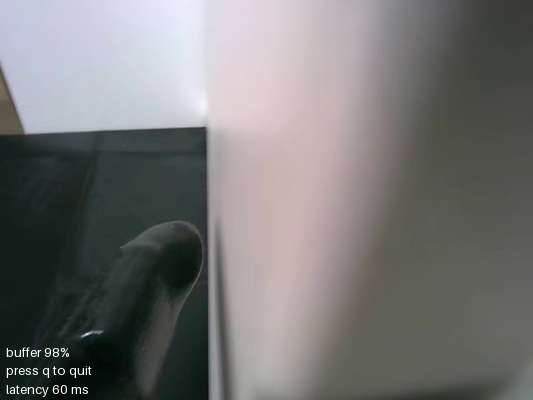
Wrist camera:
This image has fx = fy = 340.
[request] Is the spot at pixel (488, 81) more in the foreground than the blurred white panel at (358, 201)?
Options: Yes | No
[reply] Yes
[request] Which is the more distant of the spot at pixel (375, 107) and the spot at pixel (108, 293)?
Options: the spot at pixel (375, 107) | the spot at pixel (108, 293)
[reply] the spot at pixel (375, 107)
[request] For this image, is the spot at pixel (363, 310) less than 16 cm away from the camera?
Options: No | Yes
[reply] Yes
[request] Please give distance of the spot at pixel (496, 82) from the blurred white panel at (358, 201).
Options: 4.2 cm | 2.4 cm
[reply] 4.2 cm
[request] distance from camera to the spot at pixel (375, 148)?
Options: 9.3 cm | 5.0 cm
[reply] 9.3 cm
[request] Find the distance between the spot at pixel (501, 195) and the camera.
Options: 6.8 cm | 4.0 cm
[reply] 6.8 cm
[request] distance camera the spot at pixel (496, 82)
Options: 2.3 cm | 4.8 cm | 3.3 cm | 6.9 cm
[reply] 6.9 cm
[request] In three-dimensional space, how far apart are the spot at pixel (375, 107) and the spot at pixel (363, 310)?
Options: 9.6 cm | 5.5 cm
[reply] 5.5 cm
